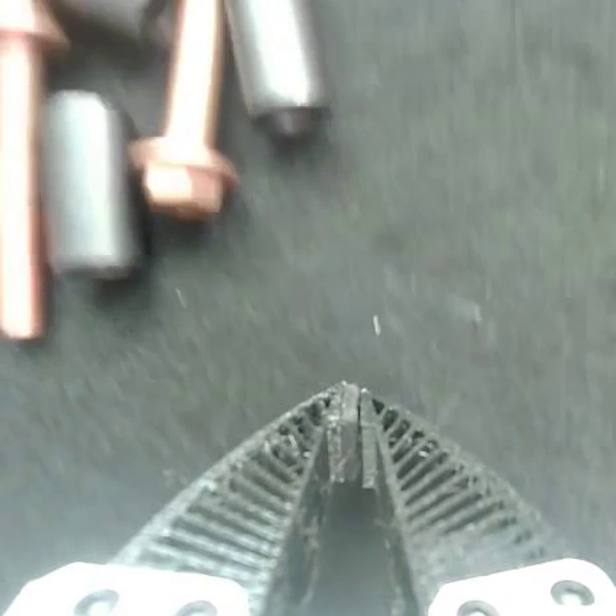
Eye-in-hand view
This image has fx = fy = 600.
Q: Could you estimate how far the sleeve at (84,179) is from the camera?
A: 13.2 cm
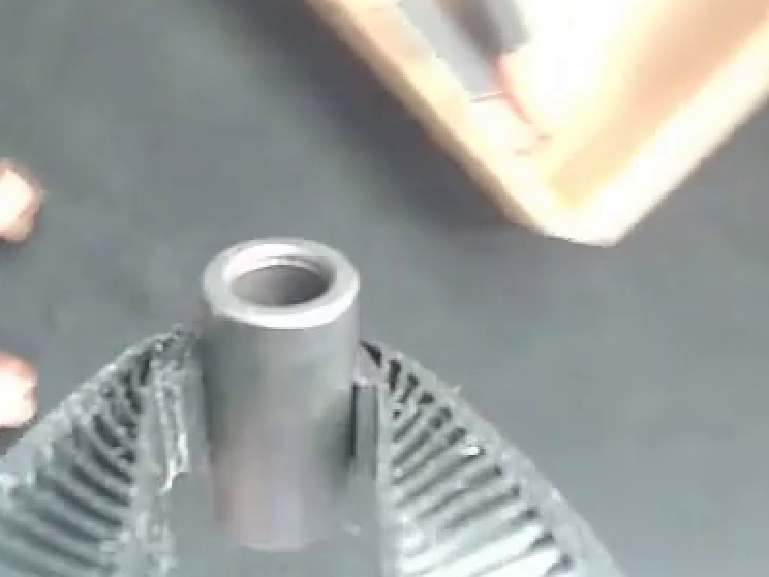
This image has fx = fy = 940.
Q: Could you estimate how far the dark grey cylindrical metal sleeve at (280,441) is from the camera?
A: 11.9 cm
